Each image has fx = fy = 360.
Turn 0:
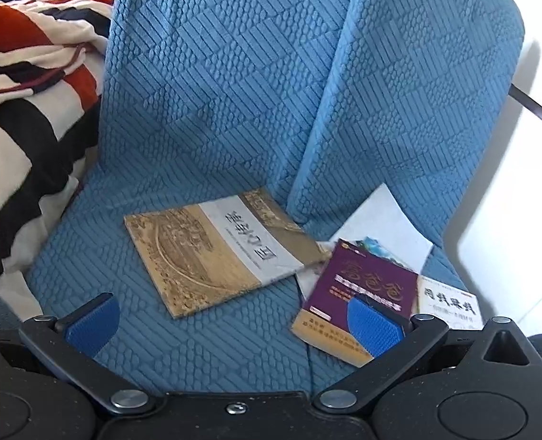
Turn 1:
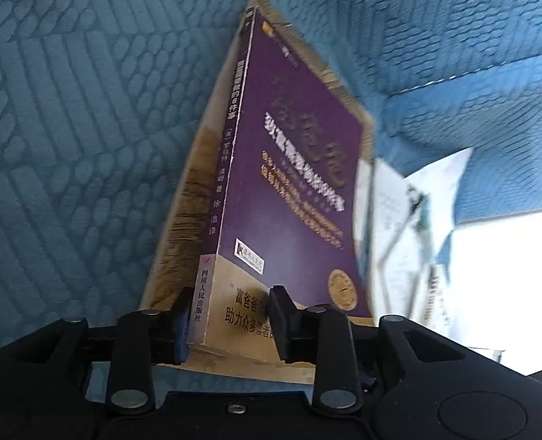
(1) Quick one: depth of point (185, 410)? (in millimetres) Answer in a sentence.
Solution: Point (185, 410) appears at a camera distance of 58 millimetres.
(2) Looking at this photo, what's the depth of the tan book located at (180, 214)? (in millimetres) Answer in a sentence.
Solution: The z-distance from the camera to the tan book located at (180, 214) is 173 millimetres.
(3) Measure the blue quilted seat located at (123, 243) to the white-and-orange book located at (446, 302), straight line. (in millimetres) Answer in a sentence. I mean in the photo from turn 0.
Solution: The estimated distance from the white-and-orange book located at (446, 302) to the blue quilted seat located at (123, 243) is 564 millimetres.
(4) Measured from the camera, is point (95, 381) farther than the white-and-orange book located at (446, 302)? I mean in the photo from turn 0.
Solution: no
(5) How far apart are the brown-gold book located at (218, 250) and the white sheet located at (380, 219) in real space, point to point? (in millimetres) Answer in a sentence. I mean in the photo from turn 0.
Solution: The brown-gold book located at (218, 250) and the white sheet located at (380, 219) sit about 324 millimetres from each other.
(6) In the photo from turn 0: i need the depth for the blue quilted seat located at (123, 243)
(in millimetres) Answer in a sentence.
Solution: Along the camera's viewing axis, the blue quilted seat located at (123, 243) is 512 millimetres out.
